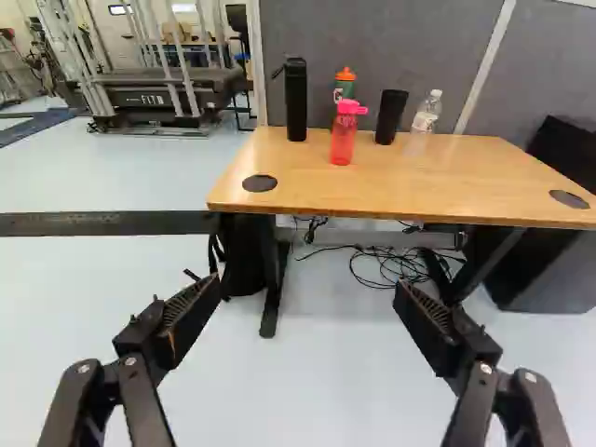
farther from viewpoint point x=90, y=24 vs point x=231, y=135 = point x=90, y=24
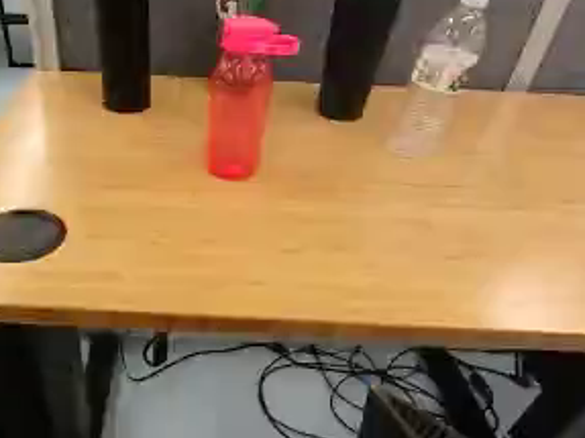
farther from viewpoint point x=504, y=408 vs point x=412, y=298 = point x=504, y=408
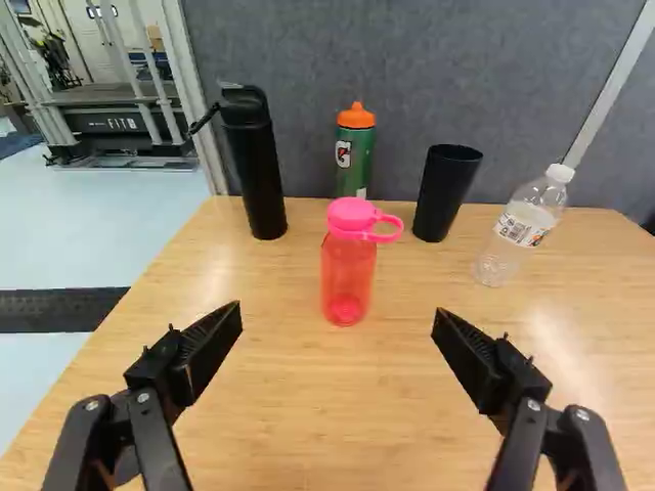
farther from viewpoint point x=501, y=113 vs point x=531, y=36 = point x=501, y=113
